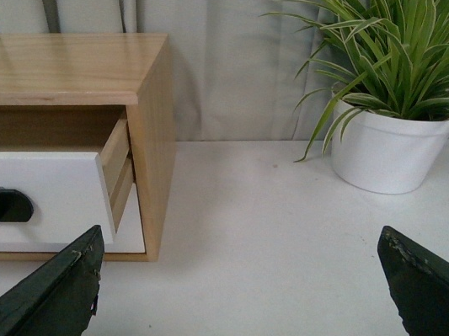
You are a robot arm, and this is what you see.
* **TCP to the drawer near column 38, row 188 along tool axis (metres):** 0.112
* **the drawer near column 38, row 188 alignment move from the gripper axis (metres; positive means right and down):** -0.124, 0.063
